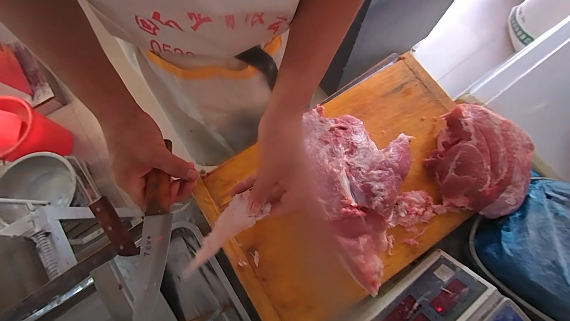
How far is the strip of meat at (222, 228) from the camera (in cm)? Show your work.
Edge pixels: (182, 273), (270, 204)
Real size ≈ 15.3 cm
Size in the image = √((270 - 182)² + (273 - 204)²) = 112 px
Focal length ≈ 240 px
Distance from the camera = focal length × real size / size in the image = 240 × 15.3 / 112 = 32.8 cm
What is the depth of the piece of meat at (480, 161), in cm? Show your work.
Edge pixels: (425, 159), (527, 190)
Real size ≈ 20.3 cm
Size in the image = √((527 - 425)² + (190 - 159)²) = 107 px
Distance from the camera = focal length × real size / size in the image = 240 × 20.3 / 107 = 45.5 cm
